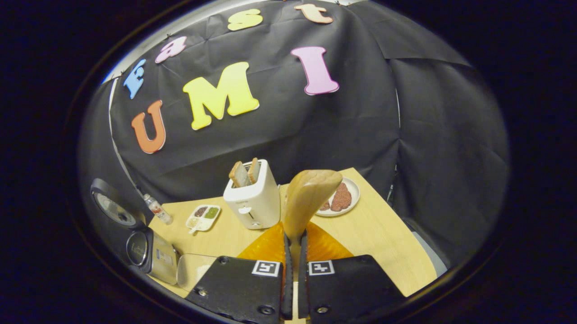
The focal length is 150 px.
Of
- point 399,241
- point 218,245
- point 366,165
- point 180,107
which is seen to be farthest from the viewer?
point 366,165

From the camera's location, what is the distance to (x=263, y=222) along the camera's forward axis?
40.3 cm

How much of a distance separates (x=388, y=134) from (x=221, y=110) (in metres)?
0.902

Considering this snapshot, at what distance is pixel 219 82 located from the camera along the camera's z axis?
0.529 meters

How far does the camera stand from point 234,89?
556mm

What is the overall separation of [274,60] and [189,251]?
0.986 meters

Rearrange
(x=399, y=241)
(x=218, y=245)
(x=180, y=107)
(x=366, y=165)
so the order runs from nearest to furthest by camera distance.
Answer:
(x=399, y=241) < (x=218, y=245) < (x=180, y=107) < (x=366, y=165)

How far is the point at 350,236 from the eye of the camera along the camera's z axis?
326 mm

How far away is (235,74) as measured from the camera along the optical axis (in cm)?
52.6

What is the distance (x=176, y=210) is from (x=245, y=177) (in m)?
0.533

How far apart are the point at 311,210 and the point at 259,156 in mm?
615

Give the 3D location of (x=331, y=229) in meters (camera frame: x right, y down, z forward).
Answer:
(0.116, 0.211, 0.367)

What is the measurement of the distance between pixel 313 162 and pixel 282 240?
25.22 inches

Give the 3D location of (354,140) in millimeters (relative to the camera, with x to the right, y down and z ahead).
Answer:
(333, -144, 695)

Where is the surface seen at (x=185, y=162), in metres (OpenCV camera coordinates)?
(-0.565, -0.014, 0.635)

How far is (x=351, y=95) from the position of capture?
591mm

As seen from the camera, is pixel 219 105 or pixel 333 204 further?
pixel 219 105

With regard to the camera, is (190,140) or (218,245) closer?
(218,245)

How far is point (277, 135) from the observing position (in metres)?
0.652

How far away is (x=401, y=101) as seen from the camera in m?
0.551

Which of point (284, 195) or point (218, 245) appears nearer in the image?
point (218, 245)

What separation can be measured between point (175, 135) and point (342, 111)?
2.862ft

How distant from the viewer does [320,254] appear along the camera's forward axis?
7.8 centimetres
